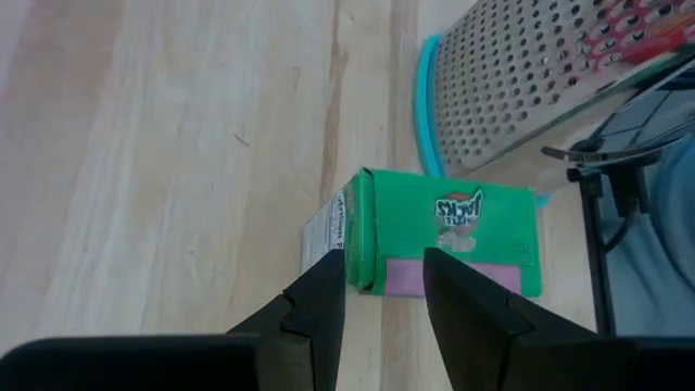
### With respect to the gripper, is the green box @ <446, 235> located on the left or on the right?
right

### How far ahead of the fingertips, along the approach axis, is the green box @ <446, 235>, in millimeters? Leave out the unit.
16

